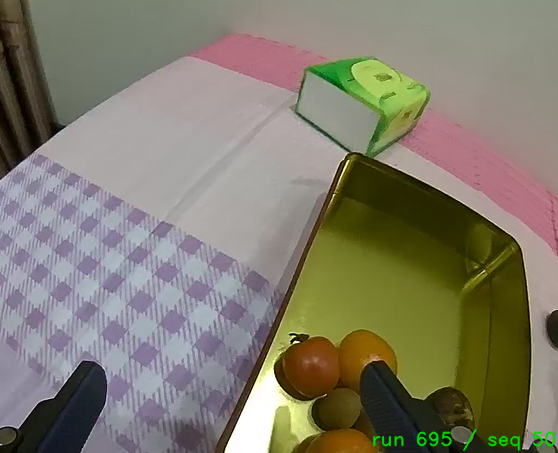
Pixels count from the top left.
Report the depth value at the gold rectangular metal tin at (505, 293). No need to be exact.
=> Looks like 241 millimetres.
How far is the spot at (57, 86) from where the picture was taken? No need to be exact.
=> It's 810 millimetres away.
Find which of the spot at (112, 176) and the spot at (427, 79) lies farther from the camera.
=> The spot at (427, 79) is further away.
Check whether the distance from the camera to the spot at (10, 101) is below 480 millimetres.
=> no
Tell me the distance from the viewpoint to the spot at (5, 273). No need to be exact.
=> The spot at (5, 273) sits about 187 millimetres away.
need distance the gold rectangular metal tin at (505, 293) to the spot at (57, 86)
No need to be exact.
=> They're about 1135 millimetres apart.
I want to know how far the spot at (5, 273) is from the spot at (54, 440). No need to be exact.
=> About 195 millimetres.
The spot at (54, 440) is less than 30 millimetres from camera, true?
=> no
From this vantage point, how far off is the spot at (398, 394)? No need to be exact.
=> 85 millimetres or so.
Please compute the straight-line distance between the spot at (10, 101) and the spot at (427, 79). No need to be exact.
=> My estimate is 1038 millimetres.
